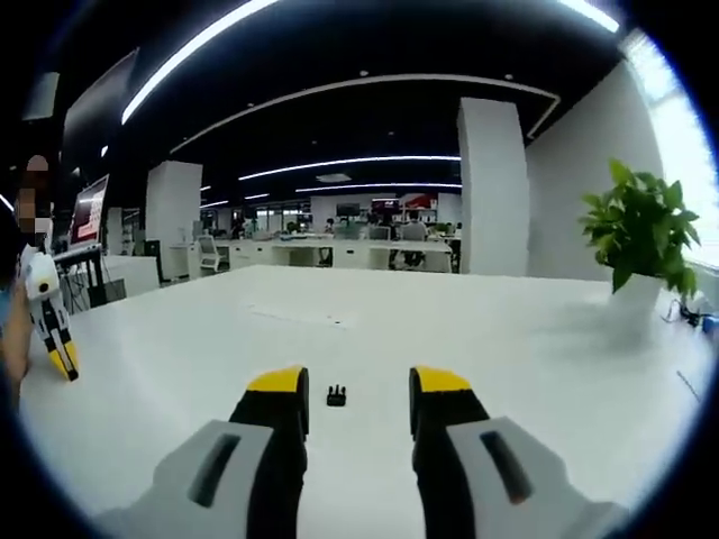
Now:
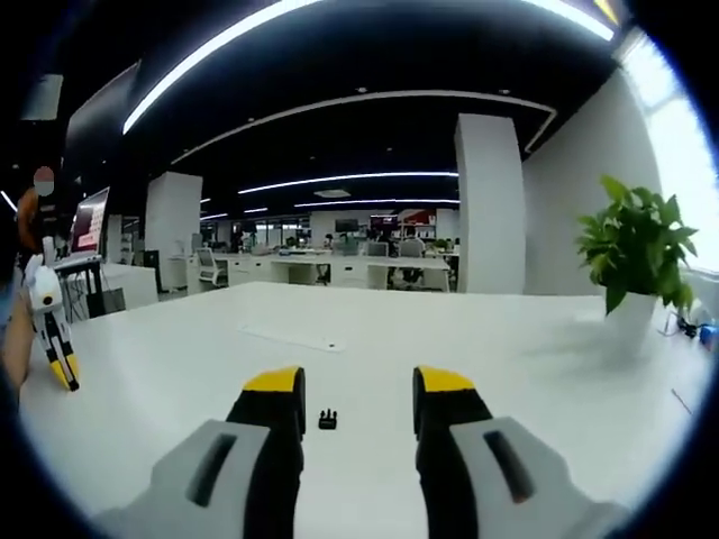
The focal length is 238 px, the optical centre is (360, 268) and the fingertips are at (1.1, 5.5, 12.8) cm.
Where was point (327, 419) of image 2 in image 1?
[335, 395]
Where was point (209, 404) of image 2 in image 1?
[215, 389]
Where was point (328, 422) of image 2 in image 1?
[336, 399]
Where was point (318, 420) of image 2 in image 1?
[325, 396]
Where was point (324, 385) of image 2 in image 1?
[331, 363]
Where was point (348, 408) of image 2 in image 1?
[357, 384]
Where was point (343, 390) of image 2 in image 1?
[350, 367]
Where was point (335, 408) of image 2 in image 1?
[343, 384]
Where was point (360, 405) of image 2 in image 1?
[366, 384]
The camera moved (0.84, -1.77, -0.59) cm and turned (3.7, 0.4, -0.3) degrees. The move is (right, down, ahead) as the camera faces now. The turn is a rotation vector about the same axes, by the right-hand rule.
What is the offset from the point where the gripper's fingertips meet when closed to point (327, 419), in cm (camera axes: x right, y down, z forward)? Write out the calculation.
Same point in image 1: (335, 395)
Lens distortion: too large to triangulate
Depth ≈ 22.9 cm
Right of the camera ≈ -3.7 cm
Down from the camera ≈ 17.3 cm
From the fingertips = (right, down, depth) − fingertips = (-3.7, 17.3, 22.9) − (1.1, 5.5, 12.8) = (-4.8, 11.8, 10.1) cm
Between the fingers? no
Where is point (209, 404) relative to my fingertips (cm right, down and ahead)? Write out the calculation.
Same point in image 1: (215, 389)
Lens distortion: too large to triangulate
Depth ≈ 22.0 cm
Right of the camera ≈ -19.3 cm
Down from the camera ≈ 17.5 cm
From the fingertips = (right, down, depth) − fingertips = (-19.3, 17.5, 22.0) − (1.1, 5.5, 12.8) = (-20.4, 12.0, 9.2) cm
Between the fingers? no
